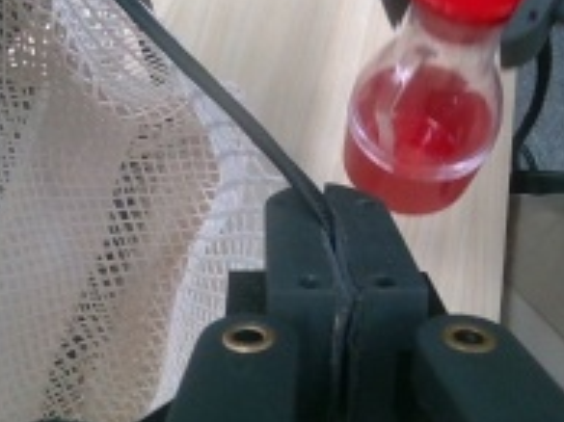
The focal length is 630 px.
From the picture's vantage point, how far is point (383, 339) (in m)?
0.082

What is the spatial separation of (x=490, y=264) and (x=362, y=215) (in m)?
0.288

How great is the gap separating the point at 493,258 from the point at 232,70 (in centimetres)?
21.5

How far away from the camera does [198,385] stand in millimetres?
64

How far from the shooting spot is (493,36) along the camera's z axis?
0.212 meters

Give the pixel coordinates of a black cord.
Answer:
[206, 82]

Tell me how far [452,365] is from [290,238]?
0.036m

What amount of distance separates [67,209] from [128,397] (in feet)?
0.343

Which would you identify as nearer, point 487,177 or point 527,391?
point 527,391

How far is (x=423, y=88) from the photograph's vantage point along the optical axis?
24.4 cm

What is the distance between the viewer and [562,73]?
1.263m

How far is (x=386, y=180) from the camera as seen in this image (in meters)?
0.278

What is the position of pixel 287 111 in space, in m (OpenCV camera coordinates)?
(0.004, -0.068, 0.425)

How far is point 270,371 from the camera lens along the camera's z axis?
67mm

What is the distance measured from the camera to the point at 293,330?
74 mm

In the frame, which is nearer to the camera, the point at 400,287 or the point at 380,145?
the point at 400,287

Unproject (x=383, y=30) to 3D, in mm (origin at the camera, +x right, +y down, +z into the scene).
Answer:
(74, -133, 459)

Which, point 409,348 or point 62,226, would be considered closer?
point 409,348
